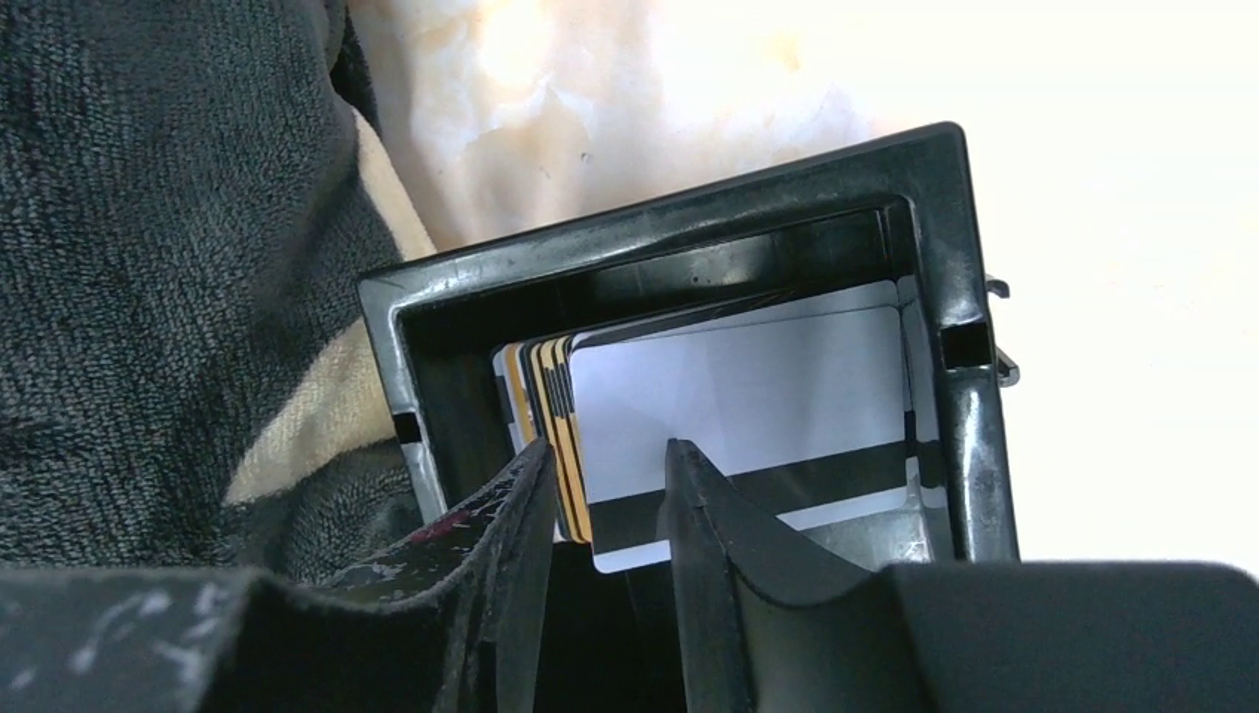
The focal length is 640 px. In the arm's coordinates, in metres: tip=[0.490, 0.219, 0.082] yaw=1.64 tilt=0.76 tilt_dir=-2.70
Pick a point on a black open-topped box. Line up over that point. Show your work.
Black open-topped box: pixel (898, 233)
Where the gripper would land: (613, 449)
Gap right in the image ≈ 0.058 m
Gap up in the image ≈ 0.049 m
Image right, in the arm's axes = (cos(yaw), sin(yaw)) = (cos(1.64), sin(1.64)) = (-0.069, 0.998)
Image up, in the arm's axes = (-sin(yaw), cos(yaw)) = (-0.998, -0.069)
Move = gap right × image right + gap up × image up = 0.058 × (-0.069, 0.998) + 0.049 × (-0.998, -0.069) = (-0.053, 0.055) m
Target = tip + move = (0.490, 0.219) + (-0.053, 0.055) = (0.437, 0.274) m
Distance to move = √((-0.053)² + 0.055²) = 0.076 m
Lined up before the move (within 0.02 m)? 0.076 ≥ 0.02, so no
